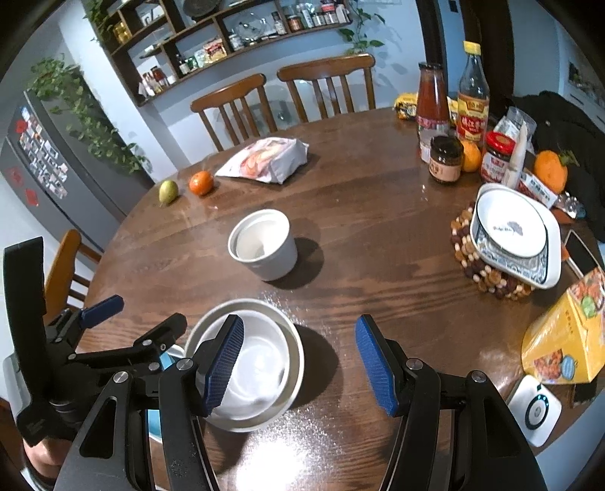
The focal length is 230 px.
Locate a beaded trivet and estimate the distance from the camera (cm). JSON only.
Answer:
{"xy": [488, 276], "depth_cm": 21.0}

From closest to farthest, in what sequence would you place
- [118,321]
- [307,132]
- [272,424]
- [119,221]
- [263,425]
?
[263,425], [272,424], [118,321], [307,132], [119,221]

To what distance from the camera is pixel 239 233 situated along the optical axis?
0.314m

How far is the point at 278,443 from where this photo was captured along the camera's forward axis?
0.641ft

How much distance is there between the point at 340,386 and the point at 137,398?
0.683 ft

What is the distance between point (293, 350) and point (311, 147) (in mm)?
465

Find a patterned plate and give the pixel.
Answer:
(511, 227)

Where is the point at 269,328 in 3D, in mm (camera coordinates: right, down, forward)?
(-33, 74, 237)

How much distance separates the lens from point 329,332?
25.9 cm

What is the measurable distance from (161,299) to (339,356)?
1.062 ft

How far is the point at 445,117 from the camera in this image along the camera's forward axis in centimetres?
32.5

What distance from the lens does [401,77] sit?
102.8 centimetres

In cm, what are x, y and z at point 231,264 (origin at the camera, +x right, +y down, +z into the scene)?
(-11.2, 1.1, 36.3)

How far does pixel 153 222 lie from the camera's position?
1.769 feet

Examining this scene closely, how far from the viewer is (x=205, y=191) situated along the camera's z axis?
19.80 inches

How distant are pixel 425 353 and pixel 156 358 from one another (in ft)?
0.815

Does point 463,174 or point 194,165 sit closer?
point 463,174

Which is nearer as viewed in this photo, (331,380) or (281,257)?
(331,380)

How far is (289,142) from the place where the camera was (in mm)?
414
